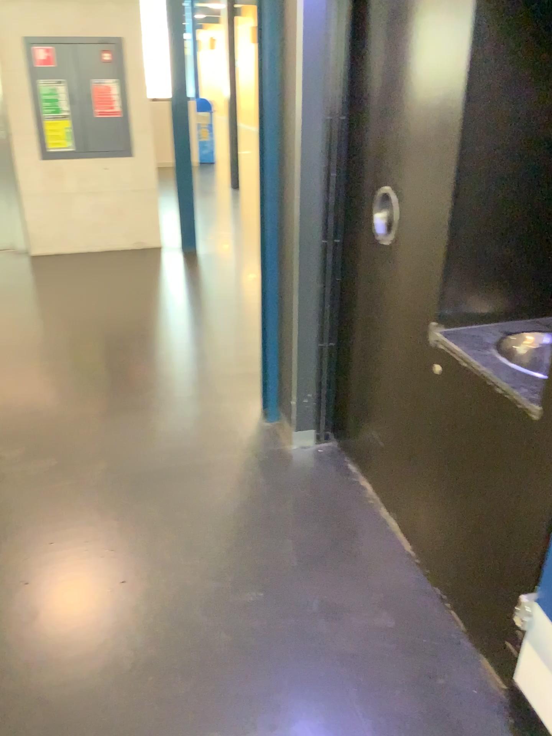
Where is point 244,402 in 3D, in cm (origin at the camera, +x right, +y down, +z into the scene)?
(-16, 22, 315)

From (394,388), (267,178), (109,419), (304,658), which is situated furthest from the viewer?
(109,419)

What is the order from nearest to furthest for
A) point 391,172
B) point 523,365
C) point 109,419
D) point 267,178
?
point 523,365, point 391,172, point 267,178, point 109,419

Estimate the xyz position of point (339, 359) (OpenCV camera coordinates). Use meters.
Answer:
(0.28, 0.00, 2.69)

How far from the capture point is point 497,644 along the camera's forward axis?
1.75 m

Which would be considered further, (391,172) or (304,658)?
(391,172)

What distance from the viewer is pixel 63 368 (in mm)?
3514

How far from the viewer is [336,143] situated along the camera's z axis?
2303 mm

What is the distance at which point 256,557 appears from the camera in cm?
216

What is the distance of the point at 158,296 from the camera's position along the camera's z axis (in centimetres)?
459

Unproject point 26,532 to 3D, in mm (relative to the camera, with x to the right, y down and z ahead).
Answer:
(-921, 636, 2268)

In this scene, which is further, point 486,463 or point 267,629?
point 267,629

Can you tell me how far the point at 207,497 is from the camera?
8.09 feet

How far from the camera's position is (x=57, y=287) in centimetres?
480

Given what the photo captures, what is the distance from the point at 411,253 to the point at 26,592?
5.41 ft

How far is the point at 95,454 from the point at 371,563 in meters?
1.32

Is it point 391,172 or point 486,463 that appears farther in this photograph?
point 391,172

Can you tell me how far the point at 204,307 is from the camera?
436cm

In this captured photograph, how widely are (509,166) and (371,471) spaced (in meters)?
1.27

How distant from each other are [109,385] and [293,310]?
128 centimetres

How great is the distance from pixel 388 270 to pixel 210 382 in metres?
1.51

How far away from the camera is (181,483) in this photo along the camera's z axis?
2549mm

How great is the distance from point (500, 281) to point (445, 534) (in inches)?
31.1
